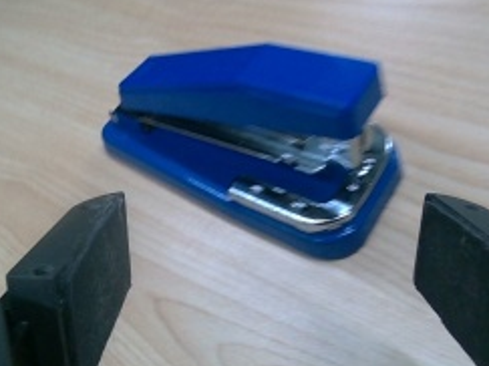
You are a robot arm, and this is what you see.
Input: the blue stapler at (238, 119) how wide
(in m) No need to be exact. Just the number.
Output: 0.07
Input: Guess how far the blue stapler at (238, 119) is from the lens. (in m) No need to be exact. Just the number.
Output: 0.15
Input: How long would the blue stapler at (238, 119) be if I held it up to a ruler (m)? No need to be exact. Just the number.
Output: 0.12
